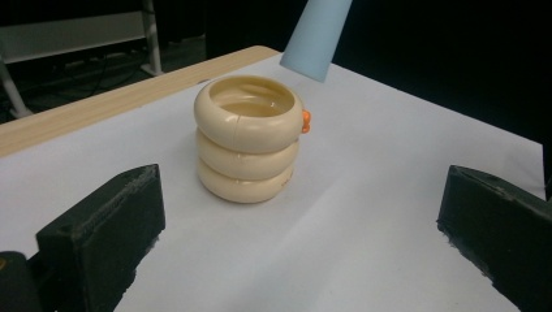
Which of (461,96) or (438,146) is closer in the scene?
(438,146)

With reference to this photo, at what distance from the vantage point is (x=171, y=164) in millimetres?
314

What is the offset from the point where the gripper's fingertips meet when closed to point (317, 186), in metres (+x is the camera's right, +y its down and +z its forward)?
(0.037, 0.027, 0.211)

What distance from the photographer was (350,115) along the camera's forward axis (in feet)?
1.503

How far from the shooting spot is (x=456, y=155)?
1.365ft

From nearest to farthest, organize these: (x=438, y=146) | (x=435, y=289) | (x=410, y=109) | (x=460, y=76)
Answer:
(x=435, y=289) → (x=438, y=146) → (x=410, y=109) → (x=460, y=76)

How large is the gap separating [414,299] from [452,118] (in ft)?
1.236

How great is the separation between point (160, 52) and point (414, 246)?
2269mm

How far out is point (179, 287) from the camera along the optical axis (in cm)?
21.8

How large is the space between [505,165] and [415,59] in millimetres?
432

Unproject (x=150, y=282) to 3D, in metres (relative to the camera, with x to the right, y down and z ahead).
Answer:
(-0.097, 0.098, 0.217)

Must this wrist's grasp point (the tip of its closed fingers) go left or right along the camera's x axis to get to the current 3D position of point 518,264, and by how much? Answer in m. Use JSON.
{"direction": "right", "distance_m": 0.046}

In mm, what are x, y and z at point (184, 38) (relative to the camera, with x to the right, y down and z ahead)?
(-733, -943, 2246)

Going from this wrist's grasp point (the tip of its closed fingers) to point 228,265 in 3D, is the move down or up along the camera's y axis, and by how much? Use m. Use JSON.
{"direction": "down", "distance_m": 0.085}

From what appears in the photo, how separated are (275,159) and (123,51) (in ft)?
7.046

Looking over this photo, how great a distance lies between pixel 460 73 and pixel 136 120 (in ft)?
2.423

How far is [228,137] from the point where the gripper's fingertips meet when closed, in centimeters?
13.1

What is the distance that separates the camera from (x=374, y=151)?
0.393 m

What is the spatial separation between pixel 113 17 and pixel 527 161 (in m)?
1.842

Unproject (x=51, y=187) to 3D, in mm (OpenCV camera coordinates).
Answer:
(-215, 30, 268)

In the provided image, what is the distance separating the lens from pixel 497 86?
2.171ft

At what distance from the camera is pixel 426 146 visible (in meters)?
0.424

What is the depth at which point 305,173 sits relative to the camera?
337mm

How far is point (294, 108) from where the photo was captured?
0.251m

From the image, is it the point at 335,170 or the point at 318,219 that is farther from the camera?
the point at 335,170

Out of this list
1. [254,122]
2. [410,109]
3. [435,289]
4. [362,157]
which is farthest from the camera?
[410,109]

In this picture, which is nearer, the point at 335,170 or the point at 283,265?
the point at 283,265
